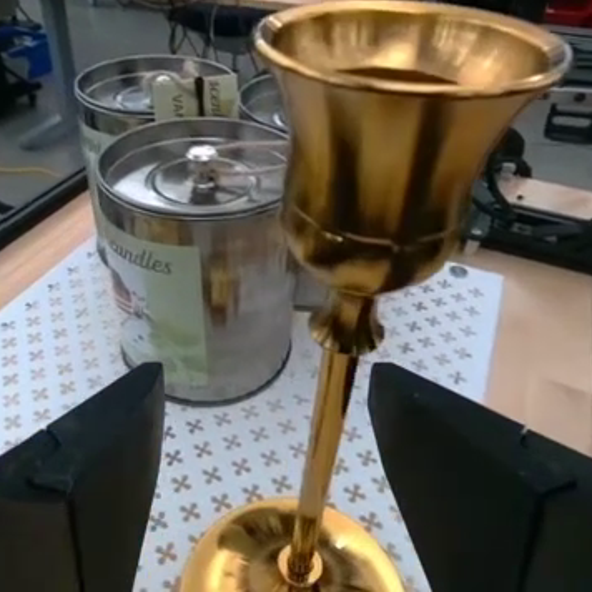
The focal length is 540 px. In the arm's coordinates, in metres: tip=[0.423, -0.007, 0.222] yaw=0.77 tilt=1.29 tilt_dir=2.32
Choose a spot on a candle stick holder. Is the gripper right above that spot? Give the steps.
Candle stick holder: at (409, 143)
Where the gripper would land: (242, 580)
Gap right in the image: about 0.009 m
Gap up in the image: about -0.015 m (measured in the arm's xy plane; from this camera angle, the point appears above the landing spot)
Image right, in the arm's axes = (cos(yaw), sin(yaw)) = (cos(0.77), sin(0.77)) = (0.718, 0.696)
Image up, in the arm's axes = (-sin(yaw), cos(yaw)) = (-0.696, 0.718)
Move = gap right * image right + gap up * image up = 0.009 * (0.718, 0.696) + (-0.015) * (-0.696, 0.718) = (0.017, -0.005) m
Goal = tip + move = (0.423, -0.007) + (0.017, -0.005) = (0.440, -0.012) m
Distance to move = sqrt(0.017^2 + (-0.005)^2) = 0.018 m
Lined up (within 0.02 m)? 0.018 < 0.02, so yes
